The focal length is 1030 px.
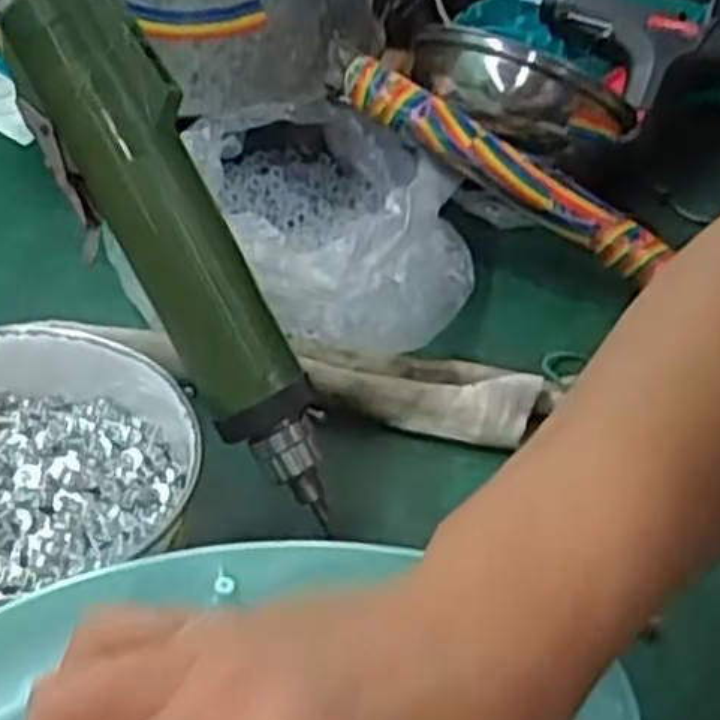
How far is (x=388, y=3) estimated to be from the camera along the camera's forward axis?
720 millimetres

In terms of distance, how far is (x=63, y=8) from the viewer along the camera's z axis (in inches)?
14.13

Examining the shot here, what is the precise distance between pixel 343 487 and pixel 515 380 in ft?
0.32

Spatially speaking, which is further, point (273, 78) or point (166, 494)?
point (273, 78)

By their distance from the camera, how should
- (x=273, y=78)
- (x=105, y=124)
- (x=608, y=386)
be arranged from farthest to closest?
(x=273, y=78), (x=105, y=124), (x=608, y=386)

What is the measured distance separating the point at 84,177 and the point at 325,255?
11.1 cm

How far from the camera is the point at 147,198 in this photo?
0.38m

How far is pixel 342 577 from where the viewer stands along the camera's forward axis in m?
0.33

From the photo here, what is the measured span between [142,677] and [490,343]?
1.101 feet

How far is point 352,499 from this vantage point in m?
0.43

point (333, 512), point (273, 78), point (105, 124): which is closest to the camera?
point (105, 124)

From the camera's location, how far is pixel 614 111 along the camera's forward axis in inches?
21.81

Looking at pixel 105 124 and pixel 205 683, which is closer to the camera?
pixel 205 683

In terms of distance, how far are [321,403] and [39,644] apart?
0.19 metres

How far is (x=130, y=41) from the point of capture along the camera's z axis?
1.190 feet

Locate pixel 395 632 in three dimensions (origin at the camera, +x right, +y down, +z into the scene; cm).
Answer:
(0.8, 6.3, 24.1)

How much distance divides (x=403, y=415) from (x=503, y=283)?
12.5cm

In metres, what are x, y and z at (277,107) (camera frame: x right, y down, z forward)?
(-0.043, -0.130, 0.526)

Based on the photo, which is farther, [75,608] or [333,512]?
[333,512]

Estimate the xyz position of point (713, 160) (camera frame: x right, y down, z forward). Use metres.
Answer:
(0.225, -0.128, 0.682)

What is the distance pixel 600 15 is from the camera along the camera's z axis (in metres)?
0.65

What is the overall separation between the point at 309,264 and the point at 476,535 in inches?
8.14

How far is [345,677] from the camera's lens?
0.22 m
